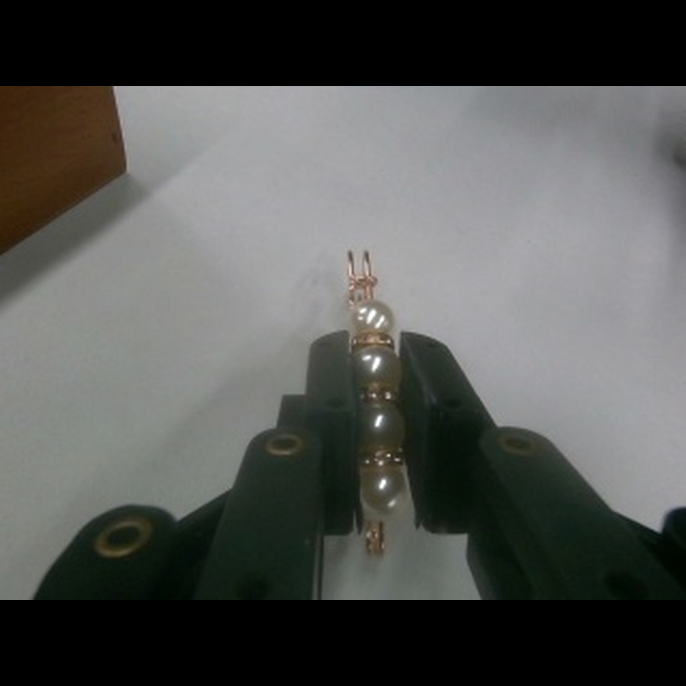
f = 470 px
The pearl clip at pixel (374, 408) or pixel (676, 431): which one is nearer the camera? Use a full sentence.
From the camera's viewpoint, the closer of the pearl clip at pixel (374, 408) and pixel (676, 431) is the pearl clip at pixel (374, 408).
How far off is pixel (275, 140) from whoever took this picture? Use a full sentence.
The distance from the camera to pixel (275, 140) is 16.3 cm.
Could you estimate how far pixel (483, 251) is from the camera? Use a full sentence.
Pixel (483, 251) is at a depth of 15.8 cm.
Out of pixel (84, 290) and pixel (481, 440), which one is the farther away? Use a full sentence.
Of pixel (84, 290) and pixel (481, 440), the one farther from the camera is pixel (84, 290).
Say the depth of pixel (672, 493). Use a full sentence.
Pixel (672, 493) appears at a camera distance of 12.8 cm.
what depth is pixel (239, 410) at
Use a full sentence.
From the viewpoint of this photo, pixel (239, 410) is 11.2 cm away.
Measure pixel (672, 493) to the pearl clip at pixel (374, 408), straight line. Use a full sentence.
Pixel (672, 493) and the pearl clip at pixel (374, 408) are 9.6 cm apart.
